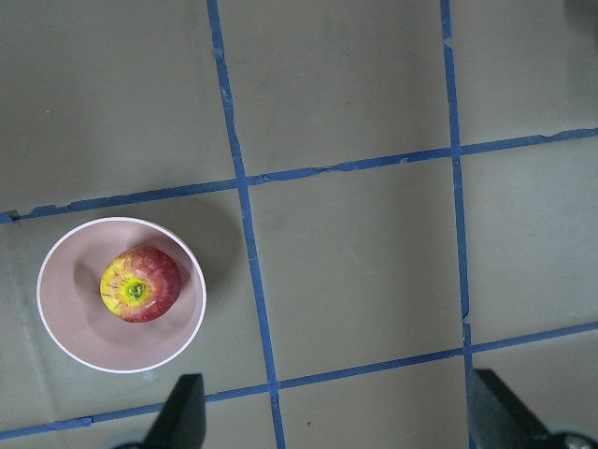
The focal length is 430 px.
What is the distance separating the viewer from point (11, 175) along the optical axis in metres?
0.43

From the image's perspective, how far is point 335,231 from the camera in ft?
1.55

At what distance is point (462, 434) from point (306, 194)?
36.3cm

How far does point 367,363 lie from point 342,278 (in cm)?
11.0

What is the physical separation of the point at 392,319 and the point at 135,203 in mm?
311

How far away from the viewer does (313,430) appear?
0.52 metres

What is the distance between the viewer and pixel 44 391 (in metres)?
0.47

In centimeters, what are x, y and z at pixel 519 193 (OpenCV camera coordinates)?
(24.5, -3.2, 49.0)

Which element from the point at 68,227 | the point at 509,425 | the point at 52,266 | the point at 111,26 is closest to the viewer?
the point at 509,425

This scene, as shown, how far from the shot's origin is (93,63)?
0.42 metres

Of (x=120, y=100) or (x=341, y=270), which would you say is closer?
(x=120, y=100)

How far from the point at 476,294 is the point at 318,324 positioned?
0.19 metres

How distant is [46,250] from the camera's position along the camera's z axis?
0.45m

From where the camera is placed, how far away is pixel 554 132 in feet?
1.58

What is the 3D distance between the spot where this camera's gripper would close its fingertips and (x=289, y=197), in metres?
0.32

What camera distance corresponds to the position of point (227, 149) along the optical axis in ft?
1.46

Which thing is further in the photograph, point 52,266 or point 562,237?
point 562,237

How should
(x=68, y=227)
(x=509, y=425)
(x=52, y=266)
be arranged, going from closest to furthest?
(x=509, y=425)
(x=52, y=266)
(x=68, y=227)

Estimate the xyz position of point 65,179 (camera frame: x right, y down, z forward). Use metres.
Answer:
(-0.241, -0.043, 0.434)

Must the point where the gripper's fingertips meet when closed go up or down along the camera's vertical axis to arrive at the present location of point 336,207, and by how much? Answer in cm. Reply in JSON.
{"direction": "up", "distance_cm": 7.6}

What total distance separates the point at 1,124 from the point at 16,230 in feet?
0.35

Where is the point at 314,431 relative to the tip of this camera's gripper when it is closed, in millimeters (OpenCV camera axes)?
(1, 191, 356)

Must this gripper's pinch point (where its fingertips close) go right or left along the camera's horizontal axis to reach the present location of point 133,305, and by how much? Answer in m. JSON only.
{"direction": "left", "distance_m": 0.171}

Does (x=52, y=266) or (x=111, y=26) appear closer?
(x=52, y=266)

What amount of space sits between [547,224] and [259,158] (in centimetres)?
34.0

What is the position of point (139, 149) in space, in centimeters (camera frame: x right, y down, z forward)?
(-16.7, -7.3, 43.7)

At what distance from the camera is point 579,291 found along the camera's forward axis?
0.52 metres
